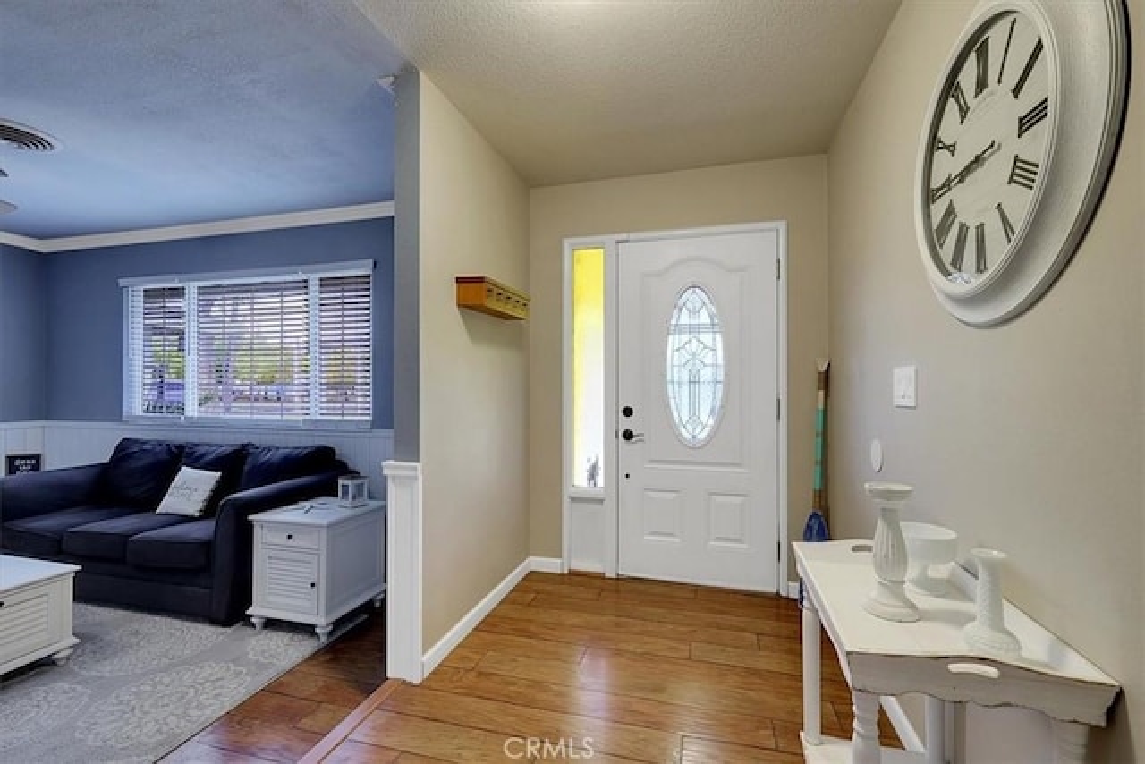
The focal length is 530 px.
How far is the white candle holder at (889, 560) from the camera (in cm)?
114.9
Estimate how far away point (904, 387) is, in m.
1.76
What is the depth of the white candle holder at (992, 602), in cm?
97.9
